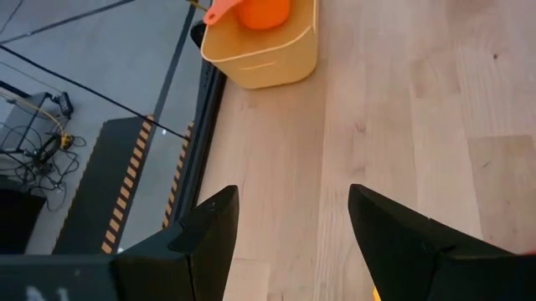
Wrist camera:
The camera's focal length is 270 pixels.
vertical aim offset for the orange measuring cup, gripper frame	Up: 0.111 m.
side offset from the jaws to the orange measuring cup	Left: 0.024 m.
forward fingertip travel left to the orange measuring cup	0.331 m.
